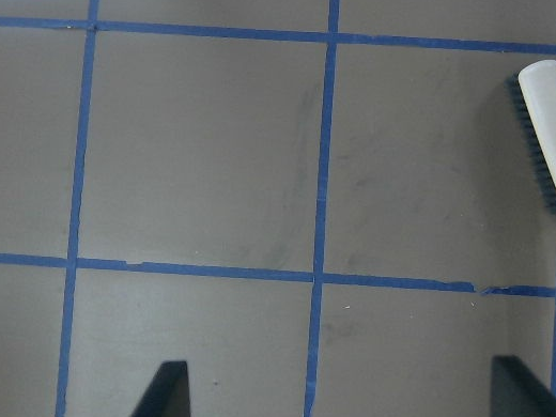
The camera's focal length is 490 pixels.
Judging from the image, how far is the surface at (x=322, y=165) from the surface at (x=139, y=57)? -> 21.5 cm
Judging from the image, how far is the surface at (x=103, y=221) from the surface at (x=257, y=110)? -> 19.0 cm
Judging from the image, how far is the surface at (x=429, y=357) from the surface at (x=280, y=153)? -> 25.0 cm
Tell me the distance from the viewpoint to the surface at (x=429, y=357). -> 48.6 cm
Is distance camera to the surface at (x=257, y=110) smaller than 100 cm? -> yes
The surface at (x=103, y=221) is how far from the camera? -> 50.6 cm
